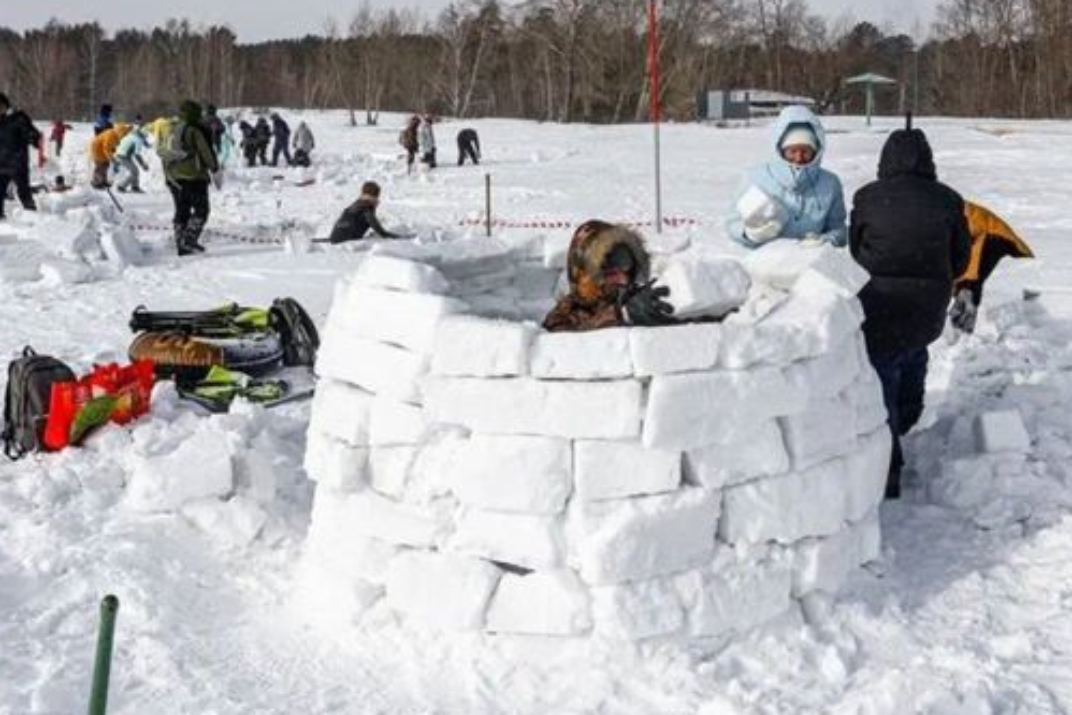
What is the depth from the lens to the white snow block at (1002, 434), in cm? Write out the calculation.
Edges: (974, 431), (1028, 431)
Physical span across the line of sight ~ 22.2 cm
Apparent span = 1028 - 974 = 54 px
Focal length ~ 1160 px
Depth = focal length * physical span / apparent span = 1160 * 22.2 / 54 = 476.9 cm
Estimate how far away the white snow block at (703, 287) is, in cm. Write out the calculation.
Edges: (655, 282), (751, 282)
Physical span across the line of sight ~ 32.7 cm
Apparent span = 751 - 655 = 96 px
Depth = focal length * physical span / apparent span = 1160 * 32.7 / 96 = 395.1 cm
